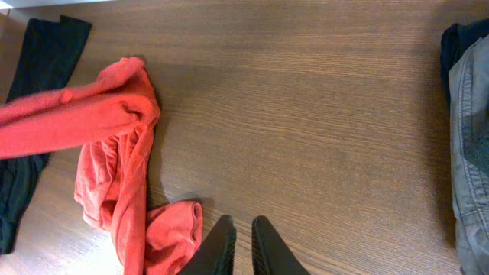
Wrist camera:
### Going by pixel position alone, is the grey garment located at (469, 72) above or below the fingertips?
Above

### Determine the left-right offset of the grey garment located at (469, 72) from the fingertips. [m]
0.219 right

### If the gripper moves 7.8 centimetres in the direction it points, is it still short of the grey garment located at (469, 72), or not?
Yep

